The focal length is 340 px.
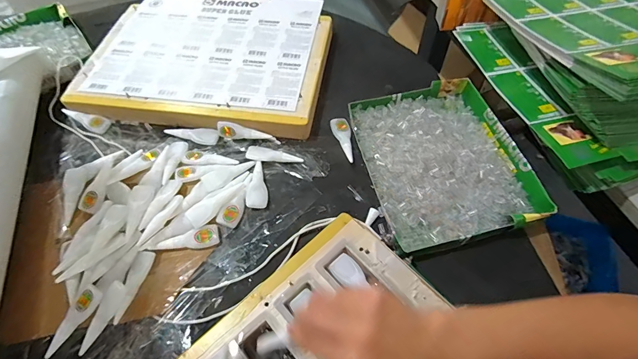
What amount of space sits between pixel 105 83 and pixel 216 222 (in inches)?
12.91

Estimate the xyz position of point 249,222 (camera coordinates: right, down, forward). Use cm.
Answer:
(-9.8, 6.1, 47.6)

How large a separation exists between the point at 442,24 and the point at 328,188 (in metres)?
0.435

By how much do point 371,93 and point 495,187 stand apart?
0.839 ft

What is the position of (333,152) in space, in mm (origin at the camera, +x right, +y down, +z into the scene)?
(23, -42, 529)

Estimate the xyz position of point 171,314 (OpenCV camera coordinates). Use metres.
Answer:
(-0.179, 0.164, 0.414)

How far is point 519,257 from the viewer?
0.444 meters

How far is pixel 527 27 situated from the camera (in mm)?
486

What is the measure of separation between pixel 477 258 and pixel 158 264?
1.328 ft

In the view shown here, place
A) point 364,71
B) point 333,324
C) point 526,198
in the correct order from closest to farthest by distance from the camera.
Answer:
1. point 333,324
2. point 526,198
3. point 364,71

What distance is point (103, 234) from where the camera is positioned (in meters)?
0.427

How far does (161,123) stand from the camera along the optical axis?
56.8 cm

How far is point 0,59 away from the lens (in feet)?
1.639

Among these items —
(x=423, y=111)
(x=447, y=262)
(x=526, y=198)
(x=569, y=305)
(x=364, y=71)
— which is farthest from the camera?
(x=364, y=71)

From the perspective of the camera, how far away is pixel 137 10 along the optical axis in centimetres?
68.4

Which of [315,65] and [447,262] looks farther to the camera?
[315,65]

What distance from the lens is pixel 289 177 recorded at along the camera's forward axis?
20.19 inches

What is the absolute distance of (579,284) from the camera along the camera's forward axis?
116.2 cm

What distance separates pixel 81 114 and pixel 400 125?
0.526 m

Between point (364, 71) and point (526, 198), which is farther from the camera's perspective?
point (364, 71)

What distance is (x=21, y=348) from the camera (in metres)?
0.392

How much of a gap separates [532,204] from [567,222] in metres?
0.893

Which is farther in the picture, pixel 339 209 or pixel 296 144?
pixel 296 144
